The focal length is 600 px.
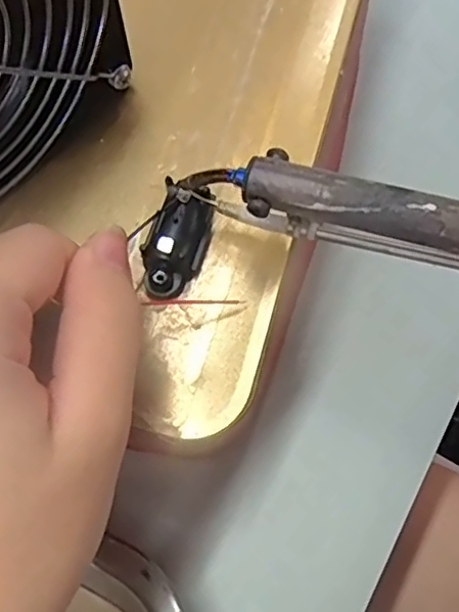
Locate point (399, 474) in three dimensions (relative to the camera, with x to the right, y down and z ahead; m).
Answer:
(0.065, 0.065, 0.233)

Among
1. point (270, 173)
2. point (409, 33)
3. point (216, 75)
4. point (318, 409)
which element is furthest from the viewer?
point (409, 33)

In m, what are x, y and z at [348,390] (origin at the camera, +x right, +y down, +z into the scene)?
(0.047, 0.034, 0.239)

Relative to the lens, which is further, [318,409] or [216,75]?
[318,409]

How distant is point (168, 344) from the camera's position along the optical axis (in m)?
0.183

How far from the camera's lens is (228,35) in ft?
0.729

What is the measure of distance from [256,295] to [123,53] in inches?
3.72

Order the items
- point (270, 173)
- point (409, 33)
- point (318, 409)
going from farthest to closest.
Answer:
point (409, 33)
point (318, 409)
point (270, 173)

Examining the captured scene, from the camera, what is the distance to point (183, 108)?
0.209m

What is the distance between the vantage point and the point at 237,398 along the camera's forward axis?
0.178 metres

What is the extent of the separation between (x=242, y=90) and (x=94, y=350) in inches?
4.67

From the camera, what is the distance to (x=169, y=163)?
0.203 meters

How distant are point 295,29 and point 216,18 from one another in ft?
0.097

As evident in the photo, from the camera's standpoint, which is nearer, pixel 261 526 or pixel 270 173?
pixel 270 173

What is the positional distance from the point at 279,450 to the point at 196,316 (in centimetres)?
7.6

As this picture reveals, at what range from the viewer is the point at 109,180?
0.204 metres

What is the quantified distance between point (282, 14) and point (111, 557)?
0.203 m

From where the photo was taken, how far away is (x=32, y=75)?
0.173 m

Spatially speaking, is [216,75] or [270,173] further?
[216,75]

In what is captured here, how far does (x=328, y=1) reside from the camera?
0.735 ft

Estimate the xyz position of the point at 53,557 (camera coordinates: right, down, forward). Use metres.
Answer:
(-0.036, 0.052, 0.122)

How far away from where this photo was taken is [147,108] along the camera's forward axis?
21.0 centimetres
